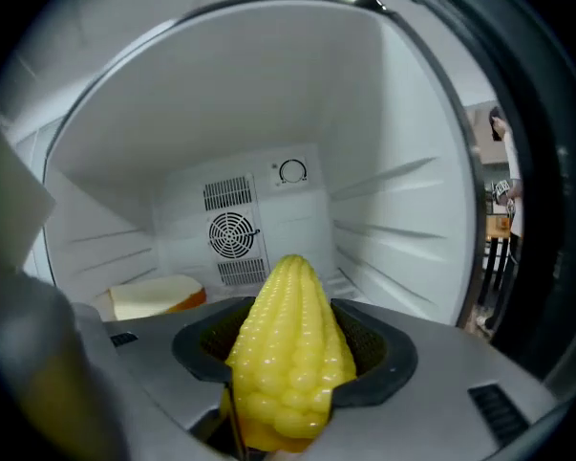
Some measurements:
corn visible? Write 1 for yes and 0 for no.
1

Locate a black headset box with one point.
I can't see the black headset box here.

